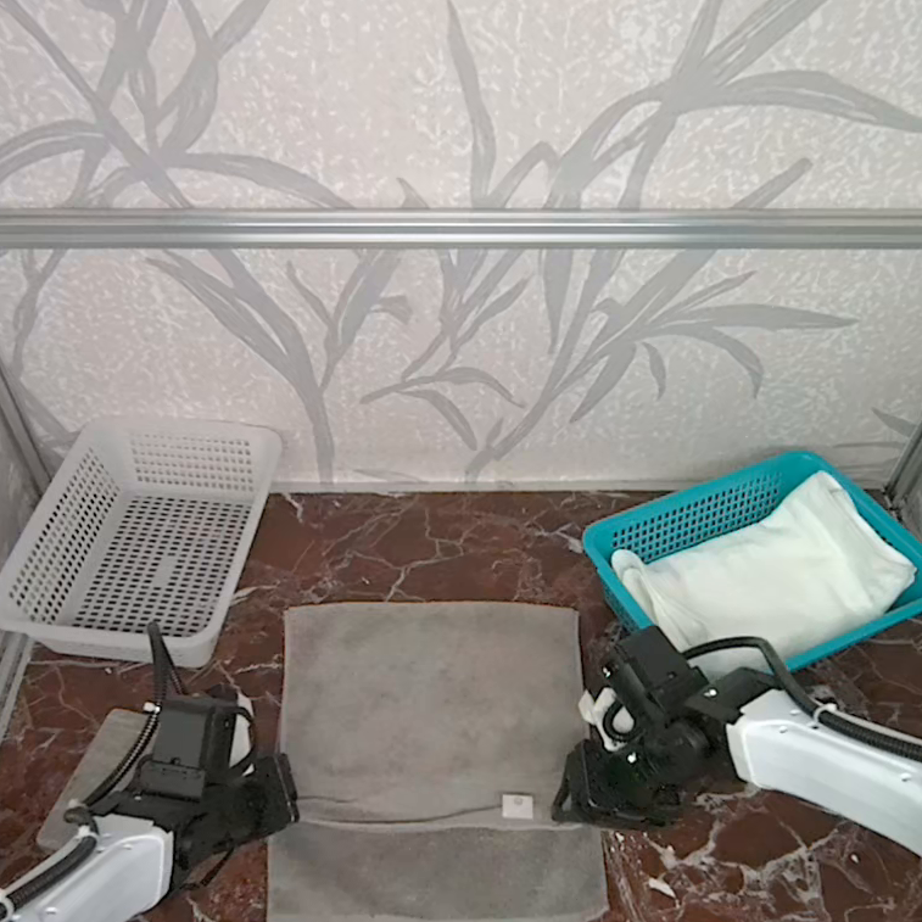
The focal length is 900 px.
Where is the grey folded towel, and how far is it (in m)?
(424, 741), 0.985 m
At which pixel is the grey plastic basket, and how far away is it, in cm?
(146, 527), 120.4 cm
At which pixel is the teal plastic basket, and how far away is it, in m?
(710, 508), 1.129 m
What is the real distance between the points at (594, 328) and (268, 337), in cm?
40.2
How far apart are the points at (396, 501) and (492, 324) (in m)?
0.279
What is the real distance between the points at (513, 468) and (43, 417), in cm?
63.9
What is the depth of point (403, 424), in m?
1.212
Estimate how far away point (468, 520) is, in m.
1.220
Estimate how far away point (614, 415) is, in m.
1.205
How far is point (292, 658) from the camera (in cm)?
103.7
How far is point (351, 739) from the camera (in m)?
0.987
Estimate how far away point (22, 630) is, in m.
0.969
